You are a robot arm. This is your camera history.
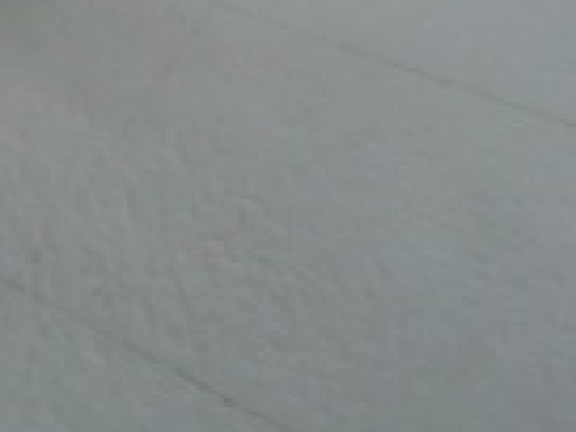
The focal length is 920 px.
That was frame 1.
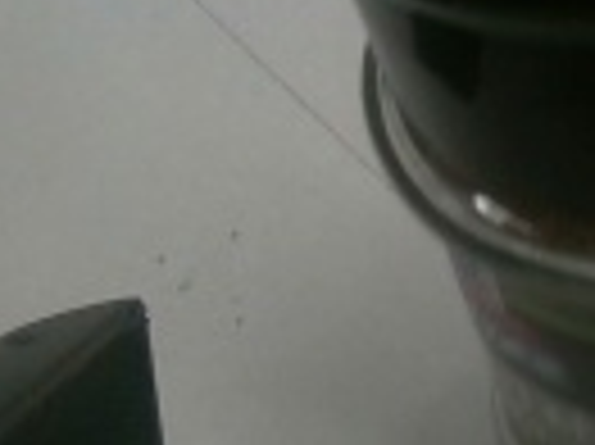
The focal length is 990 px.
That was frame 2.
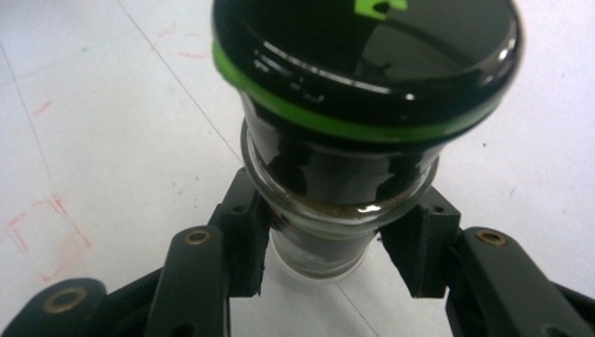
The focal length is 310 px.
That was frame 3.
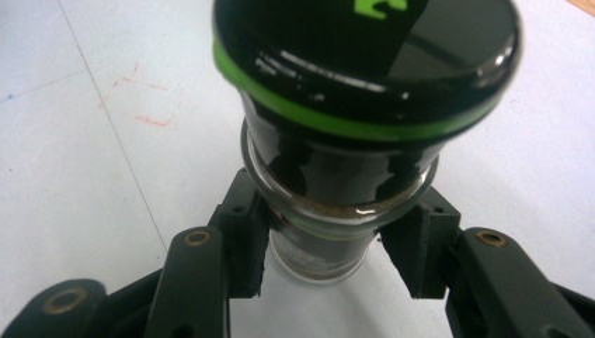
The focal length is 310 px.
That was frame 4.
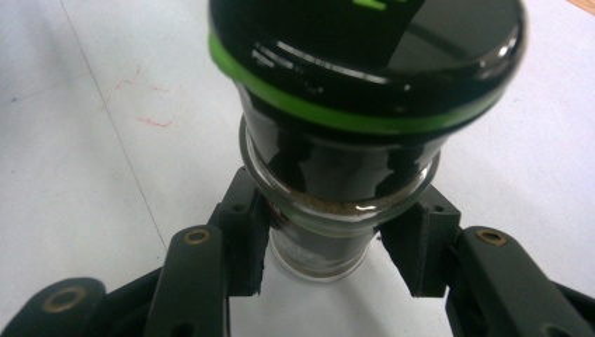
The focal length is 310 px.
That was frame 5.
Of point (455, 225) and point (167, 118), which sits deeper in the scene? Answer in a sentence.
The farther one is point (167, 118).

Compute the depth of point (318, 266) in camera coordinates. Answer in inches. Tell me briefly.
Depth: 3.4 inches.

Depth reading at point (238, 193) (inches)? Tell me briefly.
3.1 inches from the camera.

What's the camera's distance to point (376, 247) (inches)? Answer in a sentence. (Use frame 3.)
The camera is 5.7 inches from point (376, 247).

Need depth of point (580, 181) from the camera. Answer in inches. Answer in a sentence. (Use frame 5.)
It's about 5.7 inches away.

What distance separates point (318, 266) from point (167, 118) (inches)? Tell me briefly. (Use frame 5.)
Roughly 4.8 inches.

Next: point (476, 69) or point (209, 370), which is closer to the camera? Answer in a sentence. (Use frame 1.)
Point (209, 370) sits closer.

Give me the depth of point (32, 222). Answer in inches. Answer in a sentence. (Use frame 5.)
Its depth is about 5.4 inches.

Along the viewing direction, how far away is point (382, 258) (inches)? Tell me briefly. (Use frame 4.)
5.1 inches, roughly.

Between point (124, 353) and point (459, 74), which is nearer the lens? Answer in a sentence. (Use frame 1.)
Pretty sure it's point (124, 353).

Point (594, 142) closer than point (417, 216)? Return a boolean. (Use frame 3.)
False

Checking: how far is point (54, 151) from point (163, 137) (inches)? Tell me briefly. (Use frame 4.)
Estimated: 2.1 inches.

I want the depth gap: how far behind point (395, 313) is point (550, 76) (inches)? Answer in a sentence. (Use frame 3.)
It's 2.6 inches farther away.

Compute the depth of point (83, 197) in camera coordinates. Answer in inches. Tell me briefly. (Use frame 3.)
Somewhere near 6.5 inches.

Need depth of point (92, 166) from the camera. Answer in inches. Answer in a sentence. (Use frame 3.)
The depth is 6.9 inches.

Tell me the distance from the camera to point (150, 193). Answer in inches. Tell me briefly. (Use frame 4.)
Looks like 5.6 inches.

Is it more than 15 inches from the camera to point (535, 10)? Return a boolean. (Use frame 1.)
False

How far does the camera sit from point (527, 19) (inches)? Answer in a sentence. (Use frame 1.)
I'd estimate 9.3 inches.

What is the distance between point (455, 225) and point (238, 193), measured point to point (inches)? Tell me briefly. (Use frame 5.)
Around 2.1 inches, point to point.

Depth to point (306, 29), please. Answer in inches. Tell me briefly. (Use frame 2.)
Roughly 7.8 inches.

